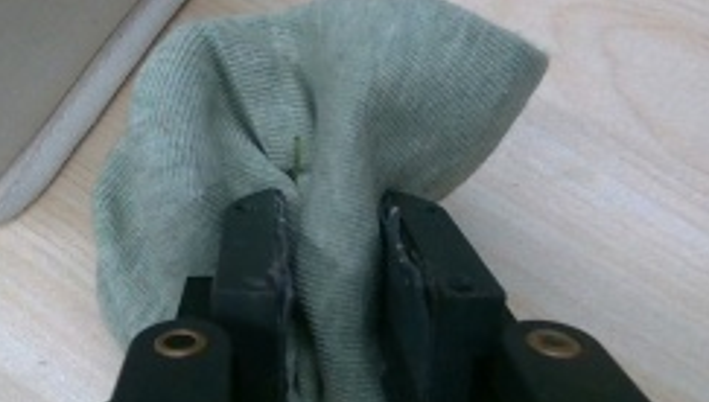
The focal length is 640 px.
the point at (x=517, y=147) depth: 16 cm
the point at (x=161, y=36) distance from viewpoint: 16 cm
proximity winner the point at (x=150, y=400) vs the point at (x=48, y=155): The point at (x=150, y=400)
the point at (x=494, y=222) distance from viewpoint: 16 cm
distance between the point at (x=266, y=214) and the point at (x=150, y=400): 4 cm
farther item, the point at (x=266, y=214) vs the point at (x=199, y=336): The point at (x=266, y=214)
the point at (x=48, y=155) / the point at (x=494, y=222) distance: 11 cm
